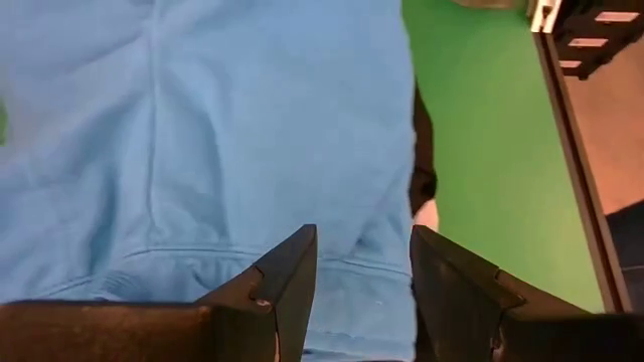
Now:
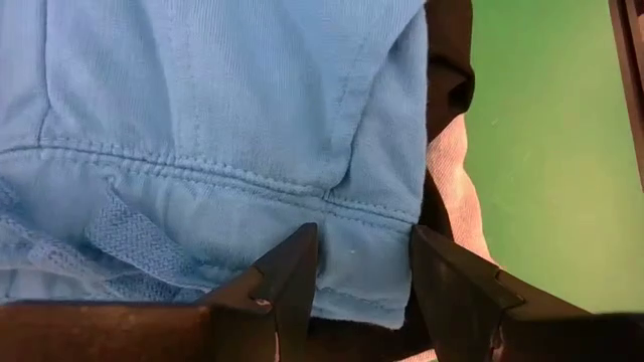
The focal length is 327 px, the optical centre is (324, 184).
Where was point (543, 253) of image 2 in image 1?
hidden
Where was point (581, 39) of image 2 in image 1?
[527, 124]
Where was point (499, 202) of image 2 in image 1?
hidden
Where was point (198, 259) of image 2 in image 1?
hidden
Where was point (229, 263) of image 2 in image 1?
hidden
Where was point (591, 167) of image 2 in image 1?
[543, 227]
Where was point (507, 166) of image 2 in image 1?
[476, 230]
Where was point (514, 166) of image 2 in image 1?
[482, 230]
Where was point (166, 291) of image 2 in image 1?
hidden
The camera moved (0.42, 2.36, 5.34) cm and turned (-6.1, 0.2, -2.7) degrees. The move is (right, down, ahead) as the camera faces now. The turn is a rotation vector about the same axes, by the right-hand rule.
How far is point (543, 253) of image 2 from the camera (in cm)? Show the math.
Same point in image 1: hidden, so can't triangulate
Estimated depth ≈ 17.5 cm
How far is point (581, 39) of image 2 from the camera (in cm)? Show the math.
Same point in image 1: (527, 124)
Lens distortion: small
Corrected for the turn = (527, 124) rotated by (6.1, -0.2, 2.7) degrees = (534, 97)
Disparity in y = 97 - 39 = 58 px
Pixels from centre = 97 - 184 = -87 px
Depth = (focal length · move down - pixels from centre · move ahead) / disparity = (327 · 2.36 - (-87) · 5.34) / 58 = (771.72 - (-464.58)) / 58 = 1236.3 / 58 = 21.3 cm
